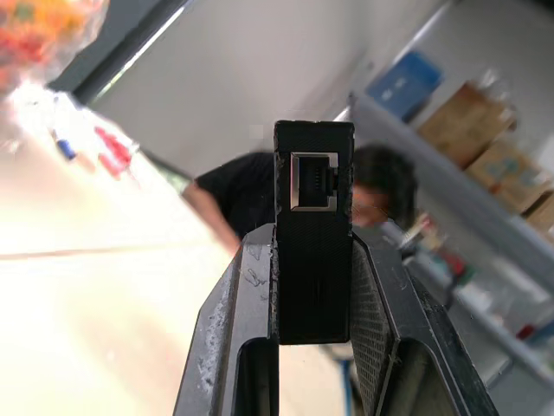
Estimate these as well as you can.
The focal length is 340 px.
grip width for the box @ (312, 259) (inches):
0.8
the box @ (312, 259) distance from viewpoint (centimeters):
8.8
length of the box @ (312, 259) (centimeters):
5.8
